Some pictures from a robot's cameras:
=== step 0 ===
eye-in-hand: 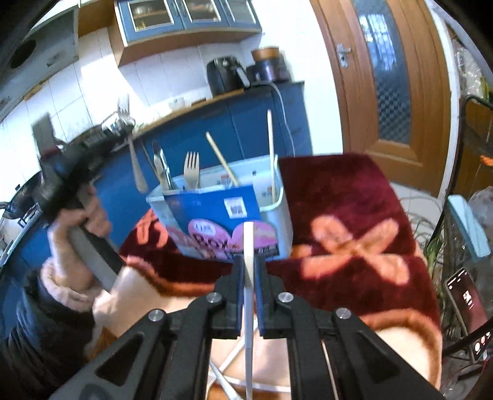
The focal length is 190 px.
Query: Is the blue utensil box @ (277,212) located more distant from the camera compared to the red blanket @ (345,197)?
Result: no
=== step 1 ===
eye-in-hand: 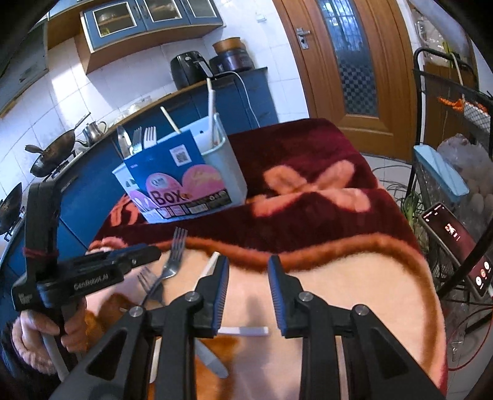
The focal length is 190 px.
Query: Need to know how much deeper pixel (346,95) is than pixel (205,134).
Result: 760 millimeters
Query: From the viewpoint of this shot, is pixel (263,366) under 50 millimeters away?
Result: no
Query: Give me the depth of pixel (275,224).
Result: 208 millimeters
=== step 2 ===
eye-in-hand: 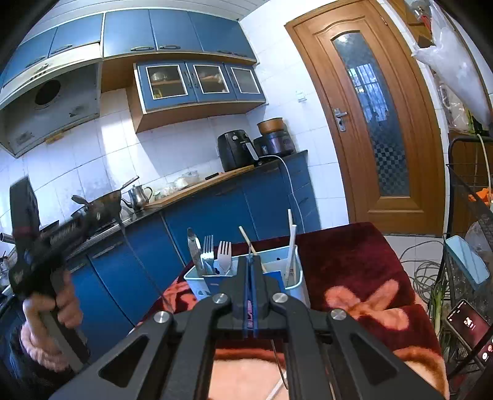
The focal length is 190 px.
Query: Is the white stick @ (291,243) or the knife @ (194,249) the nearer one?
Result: the white stick
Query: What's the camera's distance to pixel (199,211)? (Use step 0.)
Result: 220 millimeters
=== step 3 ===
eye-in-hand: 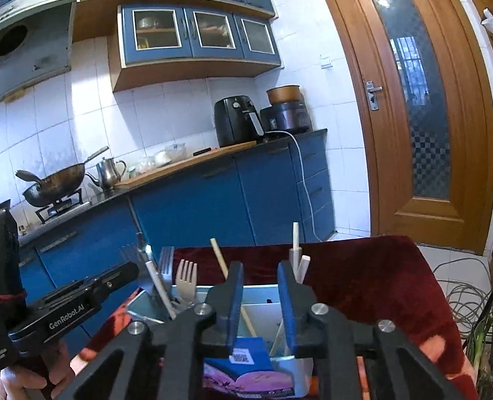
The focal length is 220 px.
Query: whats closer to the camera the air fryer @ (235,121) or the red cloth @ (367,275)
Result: the red cloth
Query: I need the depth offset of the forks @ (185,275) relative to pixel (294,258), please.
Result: 56 millimeters
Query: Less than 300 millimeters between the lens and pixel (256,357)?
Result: yes
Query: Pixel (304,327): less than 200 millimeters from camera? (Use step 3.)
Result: yes
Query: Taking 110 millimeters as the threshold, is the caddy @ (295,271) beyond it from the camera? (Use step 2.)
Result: yes
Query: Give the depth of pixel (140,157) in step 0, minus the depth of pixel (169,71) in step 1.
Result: -439 millimeters
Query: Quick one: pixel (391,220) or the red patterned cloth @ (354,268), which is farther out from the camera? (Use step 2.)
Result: pixel (391,220)
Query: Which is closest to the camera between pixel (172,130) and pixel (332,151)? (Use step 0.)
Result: pixel (172,130)
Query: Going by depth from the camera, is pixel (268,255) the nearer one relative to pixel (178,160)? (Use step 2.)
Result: yes
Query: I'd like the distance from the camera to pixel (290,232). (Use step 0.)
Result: 261 millimeters
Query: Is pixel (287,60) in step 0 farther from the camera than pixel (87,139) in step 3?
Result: yes
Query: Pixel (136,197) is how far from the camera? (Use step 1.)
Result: 265 millimeters
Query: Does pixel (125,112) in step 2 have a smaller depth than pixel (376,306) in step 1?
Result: no
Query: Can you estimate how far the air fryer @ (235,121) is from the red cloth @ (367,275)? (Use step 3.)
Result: 1058 millimeters
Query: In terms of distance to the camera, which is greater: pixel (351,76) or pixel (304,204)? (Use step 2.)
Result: pixel (304,204)
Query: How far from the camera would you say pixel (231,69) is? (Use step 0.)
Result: 959 millimeters
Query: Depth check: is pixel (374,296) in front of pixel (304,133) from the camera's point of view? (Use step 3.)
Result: yes
